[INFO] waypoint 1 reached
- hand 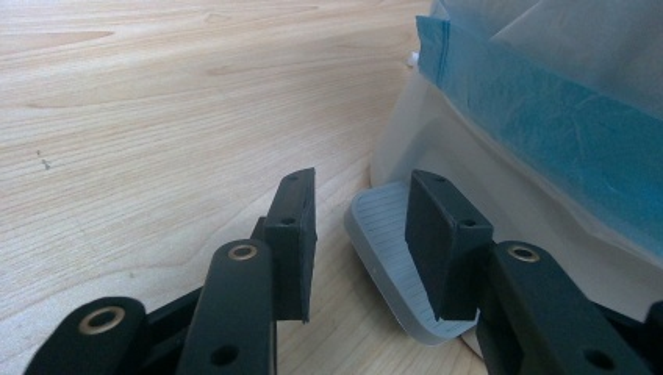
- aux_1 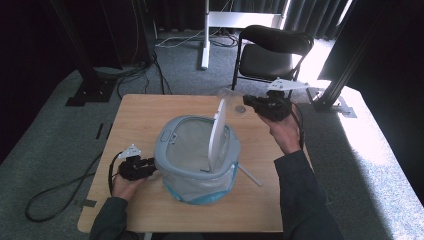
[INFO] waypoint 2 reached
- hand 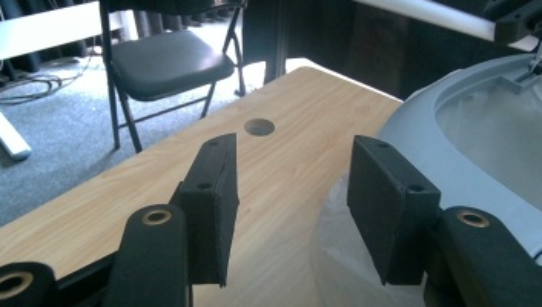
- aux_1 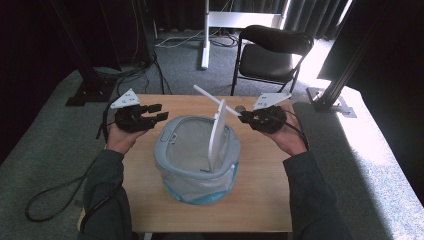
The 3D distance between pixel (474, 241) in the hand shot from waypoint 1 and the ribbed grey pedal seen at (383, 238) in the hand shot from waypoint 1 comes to 0.064 metres.
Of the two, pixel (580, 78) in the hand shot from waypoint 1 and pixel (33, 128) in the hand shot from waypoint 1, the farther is pixel (33, 128) in the hand shot from waypoint 1.
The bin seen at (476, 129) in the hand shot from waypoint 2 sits 0.199 metres from the camera.
